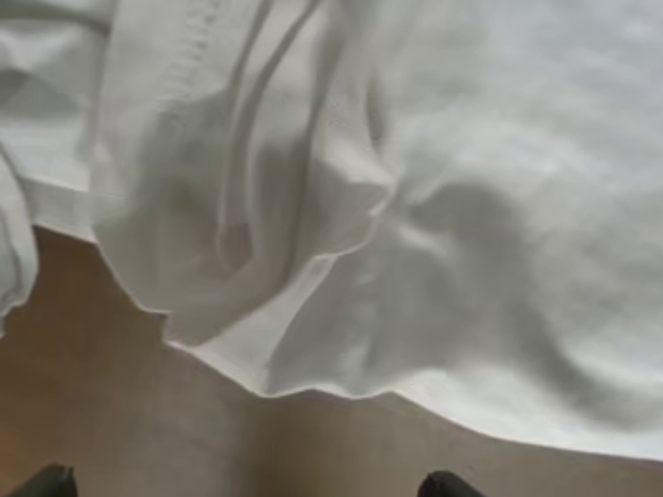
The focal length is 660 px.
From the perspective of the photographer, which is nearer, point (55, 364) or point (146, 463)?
point (55, 364)

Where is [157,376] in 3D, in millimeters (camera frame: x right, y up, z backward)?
(-63, -46, -230)

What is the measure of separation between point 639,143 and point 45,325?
7.16 inches

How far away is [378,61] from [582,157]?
0.052 meters

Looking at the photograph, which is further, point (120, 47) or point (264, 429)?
point (264, 429)

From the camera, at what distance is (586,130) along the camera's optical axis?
0.151 meters

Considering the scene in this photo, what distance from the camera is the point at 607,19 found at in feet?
0.453

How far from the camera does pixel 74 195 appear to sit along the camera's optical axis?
0.165m

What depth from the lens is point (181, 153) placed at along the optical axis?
0.146 m

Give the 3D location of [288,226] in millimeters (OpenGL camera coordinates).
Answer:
(-10, 5, -148)

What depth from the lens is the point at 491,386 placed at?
0.164m

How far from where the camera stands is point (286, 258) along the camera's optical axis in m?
0.147

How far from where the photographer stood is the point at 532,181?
0.507 ft

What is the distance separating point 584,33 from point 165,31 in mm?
85

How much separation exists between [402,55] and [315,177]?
3.1cm

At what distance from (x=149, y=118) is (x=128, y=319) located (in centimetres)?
9.0

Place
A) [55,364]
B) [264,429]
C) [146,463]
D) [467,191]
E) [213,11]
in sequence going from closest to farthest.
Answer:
[213,11] < [467,191] < [55,364] < [264,429] < [146,463]

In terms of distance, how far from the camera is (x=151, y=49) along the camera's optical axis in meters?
0.135

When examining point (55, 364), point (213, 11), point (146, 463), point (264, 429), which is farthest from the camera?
point (146, 463)

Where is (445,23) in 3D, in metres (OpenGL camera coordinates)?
(0.022, 0.045, -0.137)

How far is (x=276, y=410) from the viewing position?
0.240m

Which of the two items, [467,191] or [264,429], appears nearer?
[467,191]
